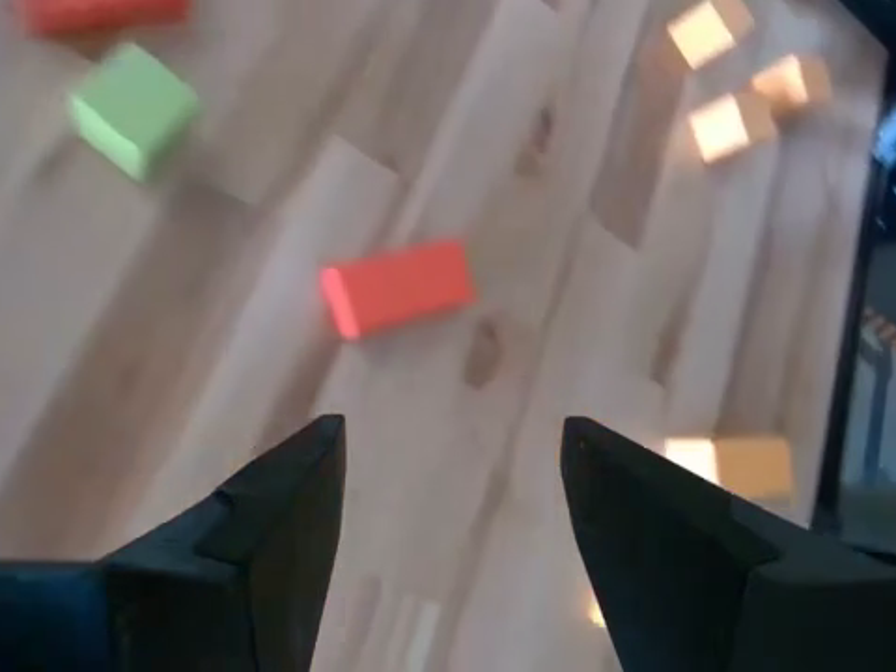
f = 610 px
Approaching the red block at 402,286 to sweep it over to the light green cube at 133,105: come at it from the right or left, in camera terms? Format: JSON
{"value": "right"}
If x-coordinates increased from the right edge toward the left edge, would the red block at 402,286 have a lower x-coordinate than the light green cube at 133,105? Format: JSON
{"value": "yes"}
